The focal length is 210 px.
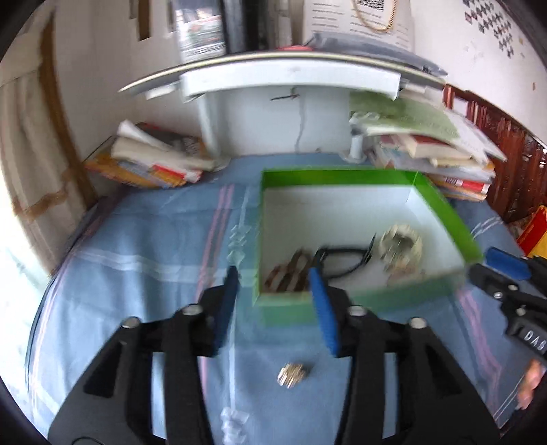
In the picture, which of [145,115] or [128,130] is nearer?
[128,130]

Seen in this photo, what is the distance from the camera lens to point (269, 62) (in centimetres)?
16.9

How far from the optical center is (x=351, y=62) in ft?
0.55

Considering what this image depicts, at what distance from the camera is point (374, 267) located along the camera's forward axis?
24.6 centimetres

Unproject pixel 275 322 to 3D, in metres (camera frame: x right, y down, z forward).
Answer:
(0.002, 0.105, 0.191)

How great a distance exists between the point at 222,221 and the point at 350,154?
0.35m

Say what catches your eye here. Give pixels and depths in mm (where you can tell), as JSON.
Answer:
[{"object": "black cord bracelet", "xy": [342, 262]}, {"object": "gold ring", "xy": [292, 374]}, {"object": "green box", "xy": [342, 176], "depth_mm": 308}, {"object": "brown bead bracelet", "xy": [287, 275]}, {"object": "white shelf", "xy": [291, 79], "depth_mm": 182}]

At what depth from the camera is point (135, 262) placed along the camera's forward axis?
267 mm

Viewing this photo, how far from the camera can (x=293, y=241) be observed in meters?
0.29

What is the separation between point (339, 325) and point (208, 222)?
0.30 m

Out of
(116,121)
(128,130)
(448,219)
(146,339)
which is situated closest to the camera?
(146,339)

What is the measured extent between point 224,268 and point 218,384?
150mm

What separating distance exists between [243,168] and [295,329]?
1.216 feet

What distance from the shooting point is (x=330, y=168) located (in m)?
0.30

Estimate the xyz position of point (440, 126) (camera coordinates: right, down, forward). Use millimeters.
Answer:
(271, -147, 237)

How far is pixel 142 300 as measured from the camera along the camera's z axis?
0.22 metres

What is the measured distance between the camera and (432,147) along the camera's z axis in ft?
0.84

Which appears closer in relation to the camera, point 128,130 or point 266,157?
point 128,130
